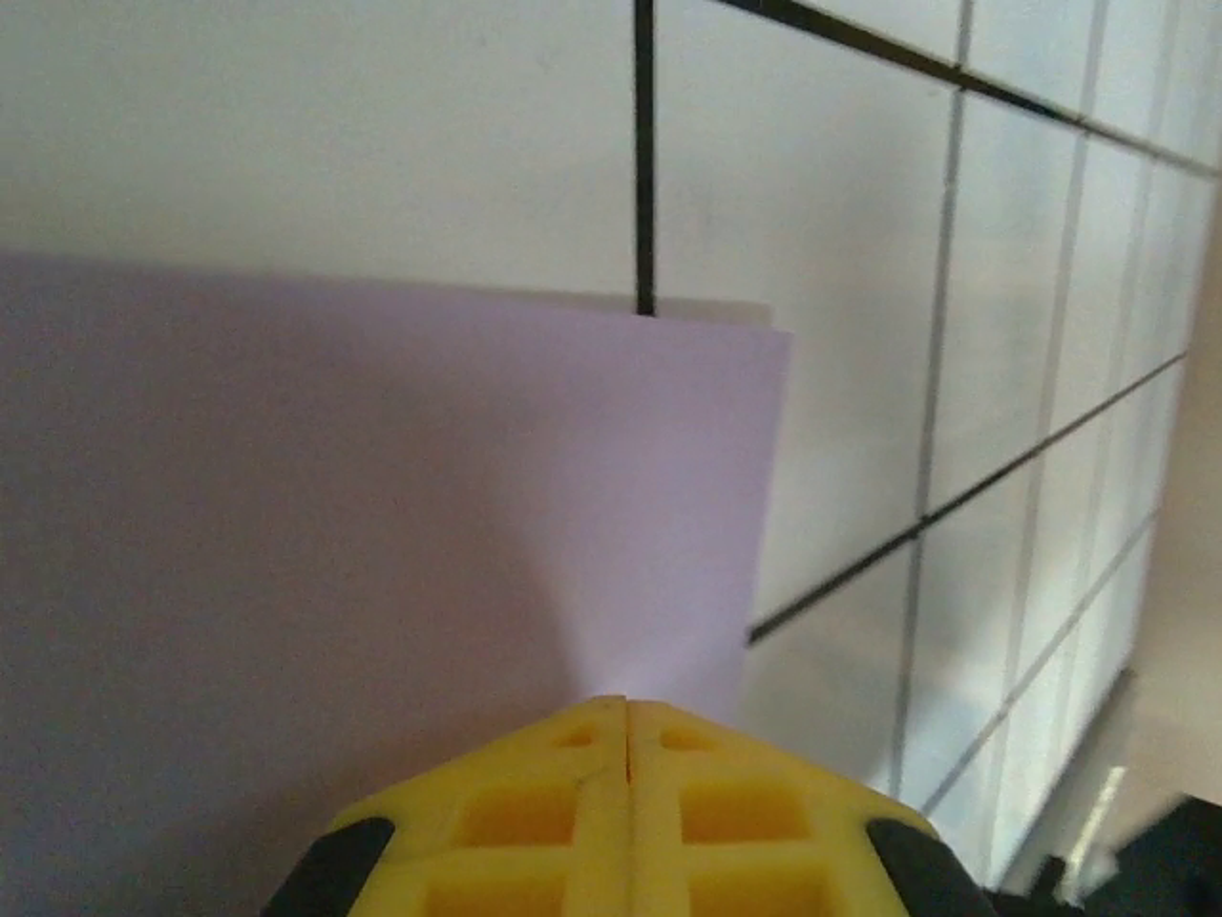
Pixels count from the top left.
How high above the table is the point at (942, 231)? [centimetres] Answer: 0 centimetres.
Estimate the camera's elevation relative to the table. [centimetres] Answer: 7 centimetres.
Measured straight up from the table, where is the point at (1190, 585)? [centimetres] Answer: 2 centimetres.
